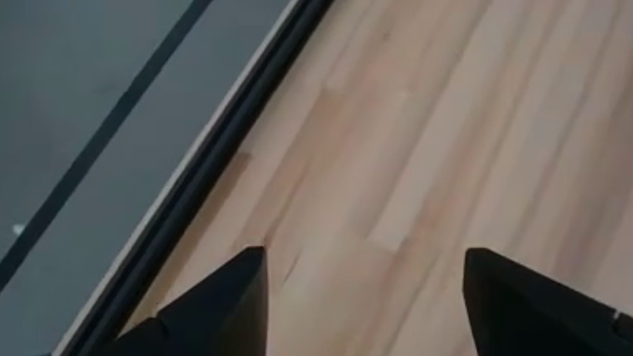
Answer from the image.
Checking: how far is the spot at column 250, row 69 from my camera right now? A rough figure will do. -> ~453 millimeters.
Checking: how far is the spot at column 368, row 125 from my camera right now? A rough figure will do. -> ~414 millimeters.
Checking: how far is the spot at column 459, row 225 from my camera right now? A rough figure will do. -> ~359 millimeters.
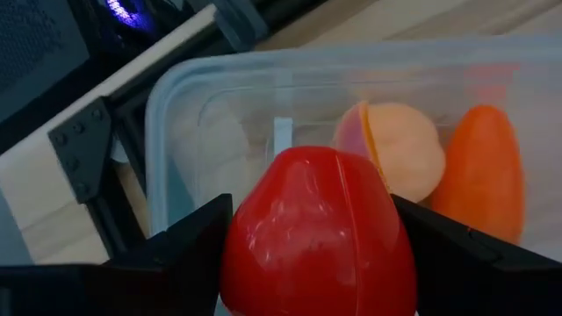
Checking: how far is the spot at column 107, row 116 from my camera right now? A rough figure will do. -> ~196 millimeters.
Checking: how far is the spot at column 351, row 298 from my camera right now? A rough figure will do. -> ~68 millimeters.
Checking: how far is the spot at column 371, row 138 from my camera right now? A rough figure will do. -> ~131 millimeters.
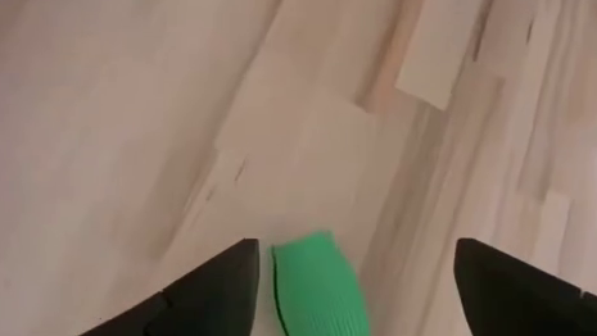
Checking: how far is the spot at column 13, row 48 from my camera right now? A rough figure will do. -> ~238 millimeters.
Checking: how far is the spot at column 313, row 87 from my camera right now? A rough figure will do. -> ~273 millimeters.
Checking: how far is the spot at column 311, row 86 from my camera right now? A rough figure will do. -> ~273 millimeters.
